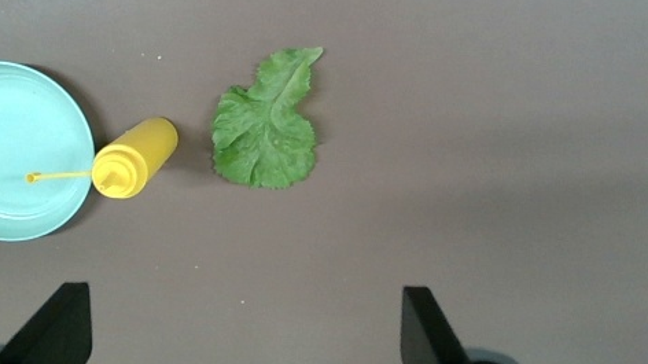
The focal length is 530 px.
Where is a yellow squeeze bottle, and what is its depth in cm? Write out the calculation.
Location: (125, 164)
Edge pixels: (121, 137), (149, 178)
Size in pixels = √((149 - 121)² + (178 - 137)²) = 50 px
Physical size ≈ 4.4 cm
Distance from the camera = focal length × physical size / size in pixels = 530 × 4.4 / 50 = 46.6 cm
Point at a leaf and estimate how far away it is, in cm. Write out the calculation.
Location: (262, 140)
Edge pixels: (261, 188), (269, 56)
Size in pixels = √((269 - 261)² + (188 - 56)²) = 132 px
Physical size ≈ 14.5 cm
Distance from the camera = focal length × physical size / size in pixels = 530 × 14.5 / 132 = 58.2 cm
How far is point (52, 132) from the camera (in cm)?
58.3
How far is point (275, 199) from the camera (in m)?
0.598
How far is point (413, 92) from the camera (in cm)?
57.7
